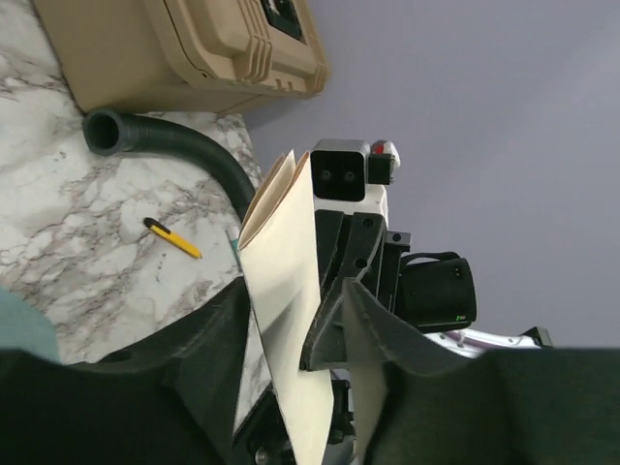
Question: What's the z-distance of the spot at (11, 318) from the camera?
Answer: 31.4 cm

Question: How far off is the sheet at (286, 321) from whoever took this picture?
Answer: 15.9 cm

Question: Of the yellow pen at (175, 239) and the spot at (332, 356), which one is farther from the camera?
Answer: the yellow pen at (175, 239)

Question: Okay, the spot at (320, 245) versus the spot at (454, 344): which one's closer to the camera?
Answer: the spot at (320, 245)

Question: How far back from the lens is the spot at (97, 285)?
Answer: 40.6 cm

